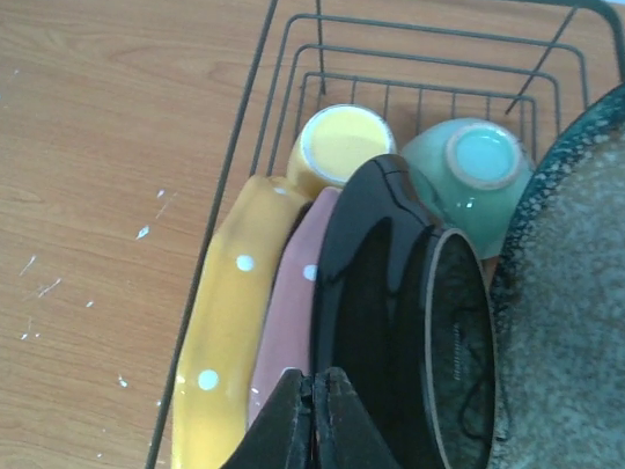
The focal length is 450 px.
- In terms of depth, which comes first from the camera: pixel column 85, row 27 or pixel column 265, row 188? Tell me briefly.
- Going with pixel column 265, row 188.
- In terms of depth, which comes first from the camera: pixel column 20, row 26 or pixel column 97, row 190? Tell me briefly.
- Going with pixel column 97, row 190.
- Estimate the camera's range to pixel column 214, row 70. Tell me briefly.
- I'd estimate 449 mm.
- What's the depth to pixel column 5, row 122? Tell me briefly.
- Pixel column 5, row 122 sits about 427 mm away.
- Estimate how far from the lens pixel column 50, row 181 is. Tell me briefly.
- 404 mm or so.
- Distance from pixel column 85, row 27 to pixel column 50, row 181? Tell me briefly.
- Roughly 185 mm.
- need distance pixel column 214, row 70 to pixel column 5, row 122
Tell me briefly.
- My estimate is 207 mm.
